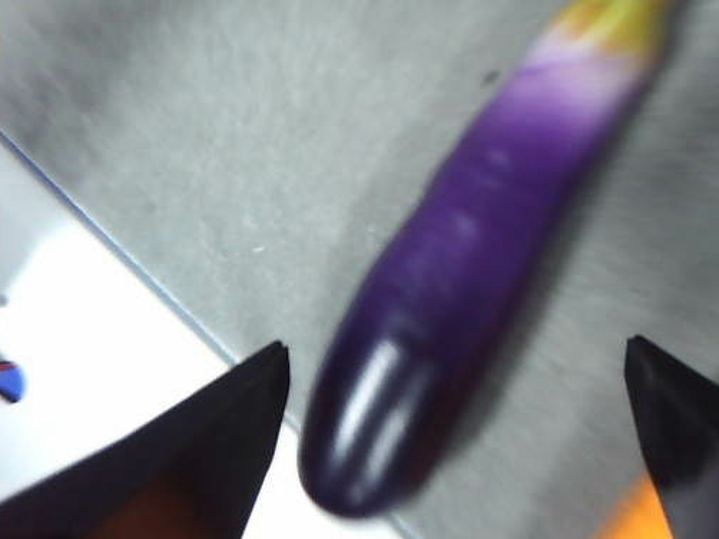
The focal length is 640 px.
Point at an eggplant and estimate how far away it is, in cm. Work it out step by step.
Position in the image: (474, 251)
Edge pixels: (428, 186), (545, 252)
Apparent size = sqrt((545 - 428)^2 + (252 - 186)^2) = 134 px
Physical size: about 4.1 cm
Distance from the camera = focal length * physical size / apparent size = 640 * 4.1 / 134 = 19.6 cm
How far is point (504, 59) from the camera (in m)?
0.217
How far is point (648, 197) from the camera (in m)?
0.204
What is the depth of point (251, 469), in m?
0.104
